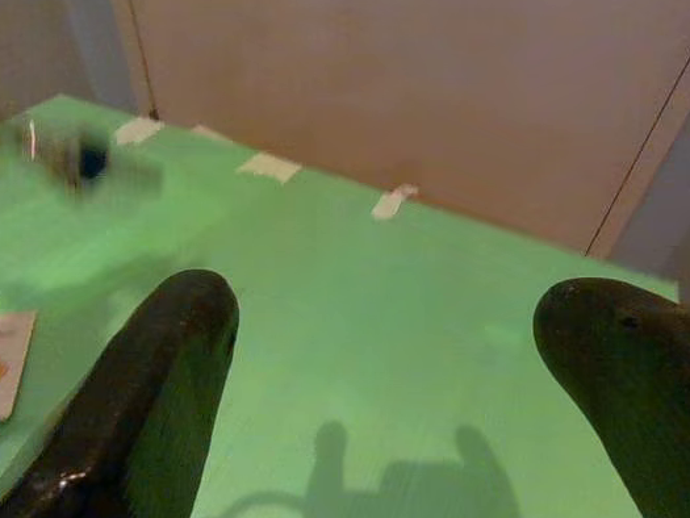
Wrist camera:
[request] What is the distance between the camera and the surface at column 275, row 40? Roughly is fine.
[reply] 86 centimetres
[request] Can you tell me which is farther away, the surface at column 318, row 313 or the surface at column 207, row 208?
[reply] the surface at column 207, row 208
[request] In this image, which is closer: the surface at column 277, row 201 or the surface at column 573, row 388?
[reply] the surface at column 573, row 388
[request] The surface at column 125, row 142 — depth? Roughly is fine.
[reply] 50 centimetres
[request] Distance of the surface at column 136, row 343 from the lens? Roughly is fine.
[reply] 7 centimetres
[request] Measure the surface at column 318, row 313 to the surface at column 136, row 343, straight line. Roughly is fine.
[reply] 29 centimetres
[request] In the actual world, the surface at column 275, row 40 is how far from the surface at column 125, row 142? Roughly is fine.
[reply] 45 centimetres
